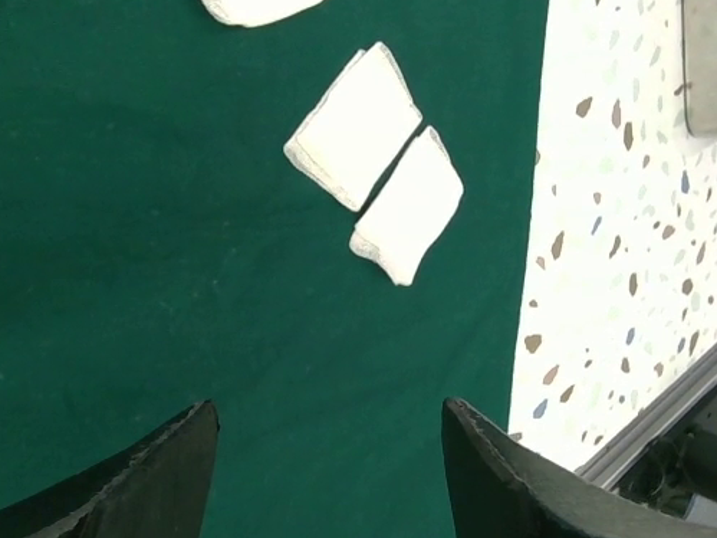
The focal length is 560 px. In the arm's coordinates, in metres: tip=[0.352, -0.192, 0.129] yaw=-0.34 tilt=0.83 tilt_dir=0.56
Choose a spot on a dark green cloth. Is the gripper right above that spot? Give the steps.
Dark green cloth: at (117, 258)
Spot straight below the gripper: (189, 320)
Error right in the picture: about -0.027 m
Error up in the picture: about 0.029 m
Picture right, in the arm's axes = (cos(yaw), sin(yaw)) = (cos(-0.34), sin(-0.34)) = (0.943, -0.333)
Picture up, in the arm's axes = (-sin(yaw), cos(yaw)) = (0.333, 0.943)
Move = error right * picture right + error up * picture up = -0.027 * (0.943, -0.333) + 0.029 * (0.333, 0.943) = (-0.016, 0.036) m
New position = tip + move = (0.352, -0.192) + (-0.016, 0.036) = (0.336, -0.156) m
Length of the move = sqrt((-0.016)^2 + 0.036^2) = 0.039 m
Lined up (within 0.02 m)? 0.039 >= 0.02, so no
